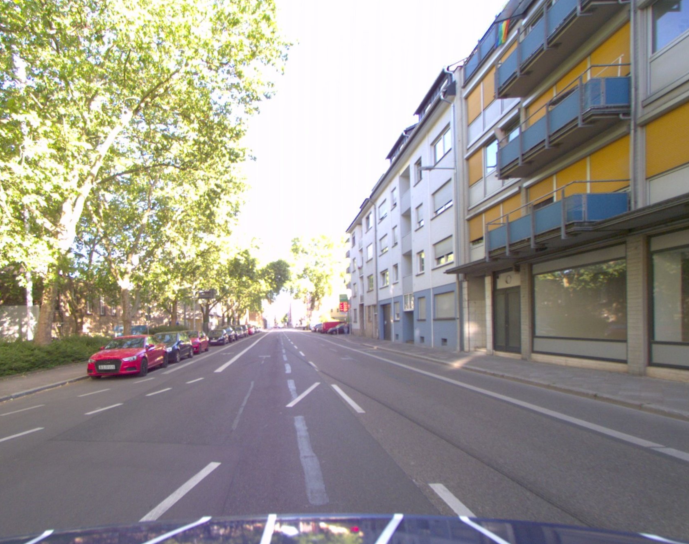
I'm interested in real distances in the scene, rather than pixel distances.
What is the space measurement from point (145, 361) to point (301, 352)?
1050 centimetres

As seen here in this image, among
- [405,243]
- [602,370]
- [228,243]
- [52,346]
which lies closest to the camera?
[602,370]

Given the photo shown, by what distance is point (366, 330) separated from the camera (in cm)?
3804

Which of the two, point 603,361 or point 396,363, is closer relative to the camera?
point 603,361

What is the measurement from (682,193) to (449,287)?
10832 millimetres

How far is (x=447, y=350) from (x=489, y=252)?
7646 mm

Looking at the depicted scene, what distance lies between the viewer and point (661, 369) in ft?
32.5

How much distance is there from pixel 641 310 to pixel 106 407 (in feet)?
41.5

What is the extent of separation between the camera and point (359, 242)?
41.9m

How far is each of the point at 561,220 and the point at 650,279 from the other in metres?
2.34

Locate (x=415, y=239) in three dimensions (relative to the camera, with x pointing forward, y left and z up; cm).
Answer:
(2525, -407, 184)

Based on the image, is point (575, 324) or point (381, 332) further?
point (381, 332)

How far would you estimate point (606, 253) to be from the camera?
11649 millimetres

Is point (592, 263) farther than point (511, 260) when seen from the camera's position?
No

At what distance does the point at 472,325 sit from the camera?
714 inches

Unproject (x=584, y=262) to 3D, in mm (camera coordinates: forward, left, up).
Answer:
(12314, -6593, 121)

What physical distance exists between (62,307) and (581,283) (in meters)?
44.6

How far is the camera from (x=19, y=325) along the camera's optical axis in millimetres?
30883

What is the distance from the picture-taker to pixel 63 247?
13.3 metres

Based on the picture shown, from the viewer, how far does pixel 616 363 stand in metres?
11.0

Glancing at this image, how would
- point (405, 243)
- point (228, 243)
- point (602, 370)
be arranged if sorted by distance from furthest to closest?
1. point (228, 243)
2. point (405, 243)
3. point (602, 370)

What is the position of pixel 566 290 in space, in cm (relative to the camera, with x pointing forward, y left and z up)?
(1453, -734, -77)

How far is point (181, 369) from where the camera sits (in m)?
14.0
